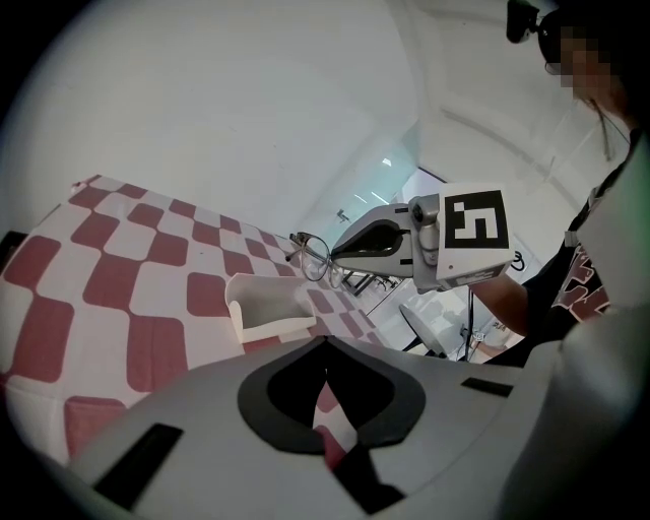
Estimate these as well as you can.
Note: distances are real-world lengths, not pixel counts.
The vector from point column 305, row 171 to point column 456, row 295 has a length of 221cm.
Point column 245, row 275 has a depth from the camera of 22cm.
Point column 272, row 230 and point column 254, row 215 sit about 23cm from each other.
From the lens, point column 254, row 215 is about 109cm away.
The camera's distance to point column 456, row 295 is greater than its distance to point column 272, row 230 by 28cm.
From where the picture was taken, point column 390, row 127 is about 114cm away.
The estimated distance from point column 278, row 273 to point column 390, row 127 is 171cm.
